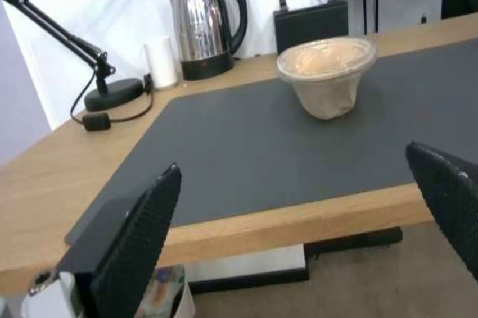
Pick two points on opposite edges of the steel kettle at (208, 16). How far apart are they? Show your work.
Physical size ≈ 19.8 cm
Edges: (174, 20), (246, 13)
Apparent size = √((246 - 174)² + (20 - 13)²) = 72 px
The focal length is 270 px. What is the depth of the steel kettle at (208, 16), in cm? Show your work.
Depth = focal length · physical size / apparent size = 270 · 19.8 / 72 = 74.2 cm
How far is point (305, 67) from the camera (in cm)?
47.7
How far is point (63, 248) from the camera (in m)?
0.284
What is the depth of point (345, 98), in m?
0.384
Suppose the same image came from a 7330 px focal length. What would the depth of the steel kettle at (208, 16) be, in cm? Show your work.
Depth = focal length · physical size / apparent size = 7330 · 19.8 / 72 = 2015.8 cm
